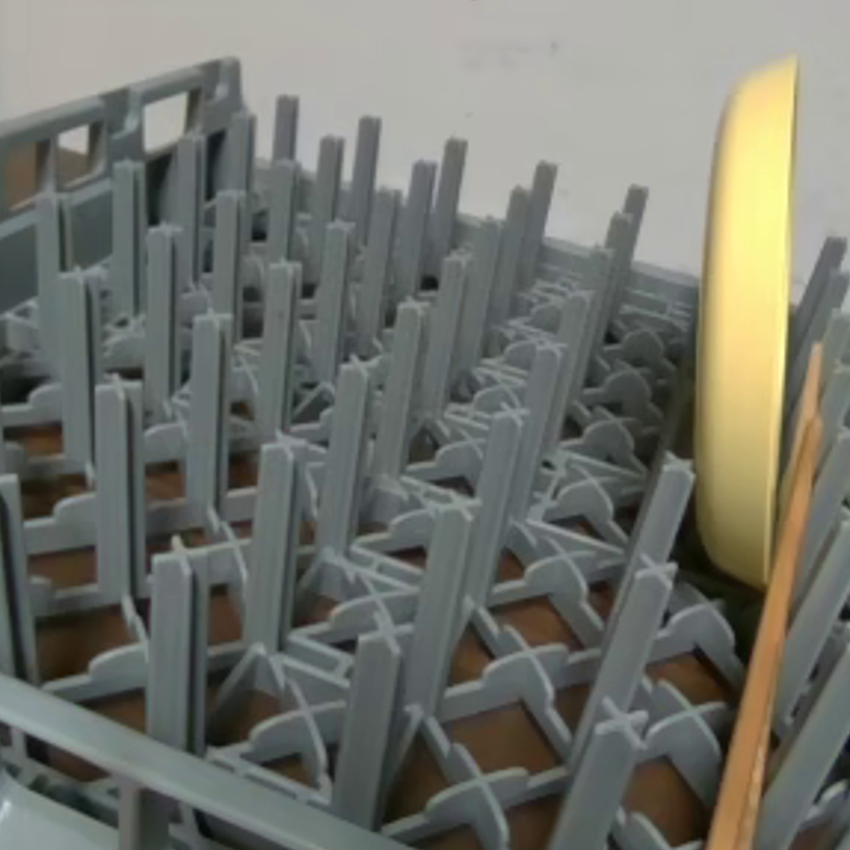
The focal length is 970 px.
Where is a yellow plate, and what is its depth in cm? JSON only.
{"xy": [747, 214], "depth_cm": 25.8}
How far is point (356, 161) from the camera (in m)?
0.564
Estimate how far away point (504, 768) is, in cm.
28.6
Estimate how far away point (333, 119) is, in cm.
62.0
